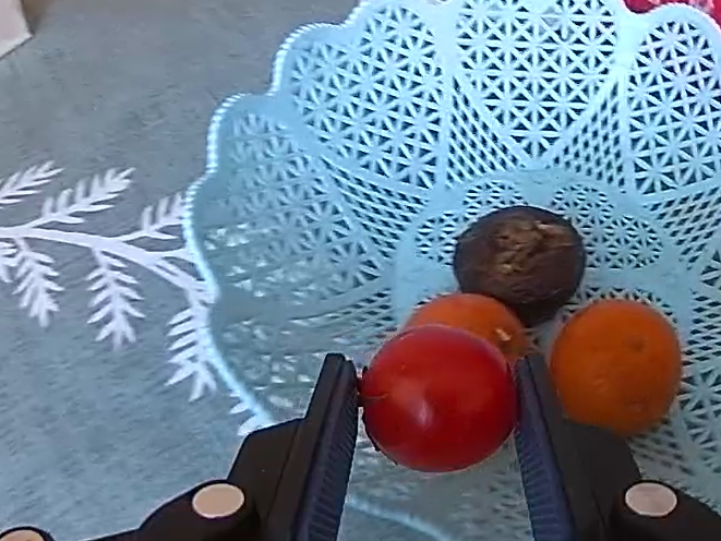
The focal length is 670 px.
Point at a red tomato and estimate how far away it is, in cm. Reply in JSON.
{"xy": [439, 396], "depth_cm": 10.6}
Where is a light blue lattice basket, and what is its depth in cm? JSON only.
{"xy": [333, 137], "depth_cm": 23.7}
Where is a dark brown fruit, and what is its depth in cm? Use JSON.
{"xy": [520, 249], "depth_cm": 20.2}
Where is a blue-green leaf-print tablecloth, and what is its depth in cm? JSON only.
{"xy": [60, 94], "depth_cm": 29.3}
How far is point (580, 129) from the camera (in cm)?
26.3
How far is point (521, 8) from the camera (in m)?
0.26
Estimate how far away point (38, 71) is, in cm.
30.5
